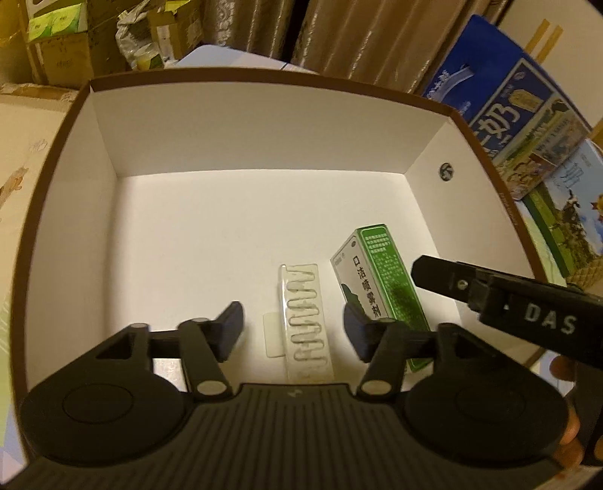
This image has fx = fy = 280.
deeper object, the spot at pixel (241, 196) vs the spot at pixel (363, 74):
the spot at pixel (363, 74)
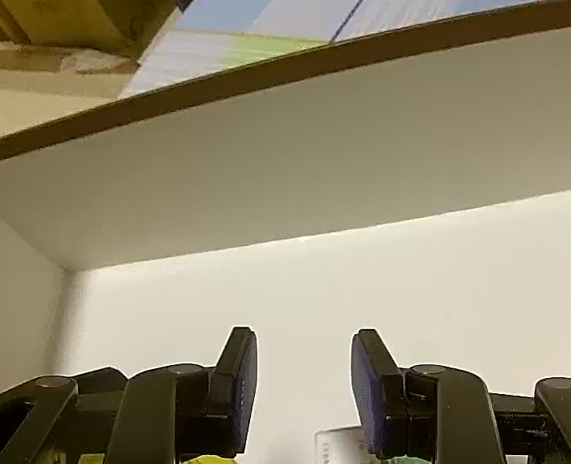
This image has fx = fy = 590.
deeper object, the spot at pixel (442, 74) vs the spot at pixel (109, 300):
the spot at pixel (109, 300)
